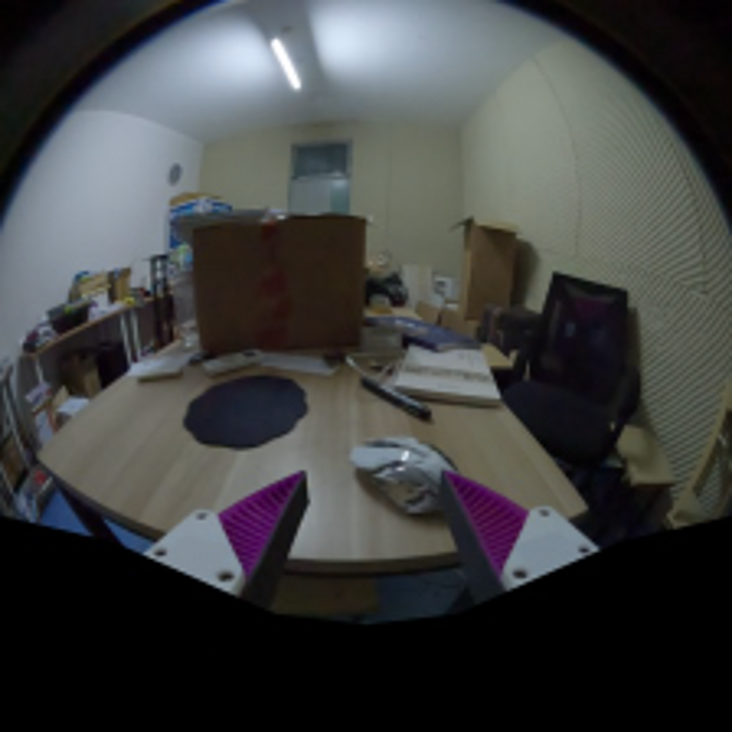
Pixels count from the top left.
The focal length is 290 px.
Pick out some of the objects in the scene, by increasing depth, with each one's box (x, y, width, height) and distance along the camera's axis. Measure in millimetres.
dark round placemat: [183, 376, 124, 72], 395 mm
black marker pen: [363, 376, 68, 46], 465 mm
white notebook: [392, 346, 108, 59], 491 mm
white notebook: [127, 353, 66, 29], 540 mm
large cardboard box: [193, 216, 173, 140], 615 mm
black office chair: [503, 274, 137, 216], 1010 mm
large cardboard box: [454, 219, 66, 101], 1904 mm
large cardboard box: [438, 307, 42, 33], 2493 mm

